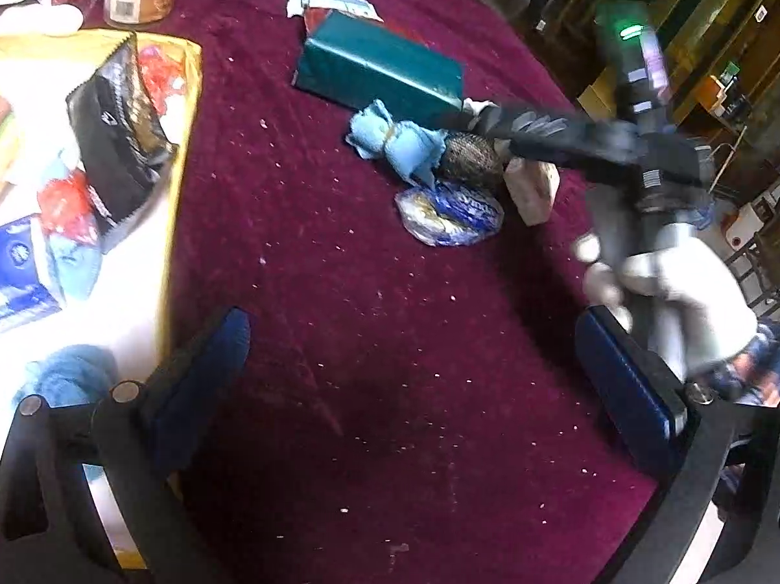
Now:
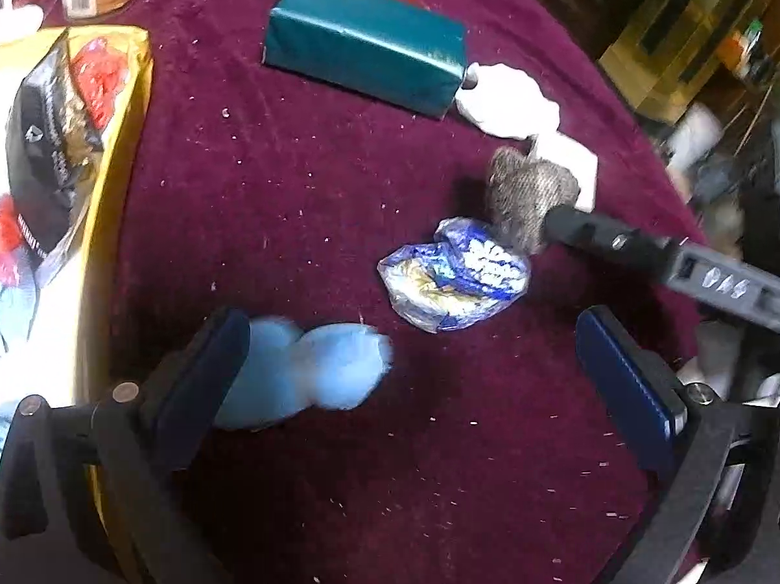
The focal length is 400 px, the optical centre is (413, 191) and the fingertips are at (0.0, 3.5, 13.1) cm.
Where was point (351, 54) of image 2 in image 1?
[370, 84]
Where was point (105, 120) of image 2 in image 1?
[161, 117]
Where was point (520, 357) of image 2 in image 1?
[507, 334]
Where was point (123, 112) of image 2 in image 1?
[191, 112]
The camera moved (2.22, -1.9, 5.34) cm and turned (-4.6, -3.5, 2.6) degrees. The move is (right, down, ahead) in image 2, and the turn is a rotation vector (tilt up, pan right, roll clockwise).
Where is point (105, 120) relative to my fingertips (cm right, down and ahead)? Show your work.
In image 1: (161, 117)
Lens distortion: too large to triangulate
Depth by eye ≈ 18.1 cm
Right of the camera ≈ -18.2 cm
Down from the camera ≈ -4.2 cm
Offset = (right, down, depth) − fingertips = (-18.2, -4.2, 18.1) − (0.0, 3.5, 13.1) = (-18.2, -7.7, 5.0) cm
Would closing now pinch that exact spot? no
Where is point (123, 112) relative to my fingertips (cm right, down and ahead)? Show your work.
In image 1: (191, 112)
Lens distortion: too large to triangulate
Depth by eye ≈ 15.7 cm
Right of the camera ≈ -14.4 cm
Down from the camera ≈ -3.9 cm
Offset = (right, down, depth) − fingertips = (-14.4, -3.9, 15.7) − (0.0, 3.5, 13.1) = (-14.4, -7.4, 2.6) cm
Would closing now pinch that exact spot? no
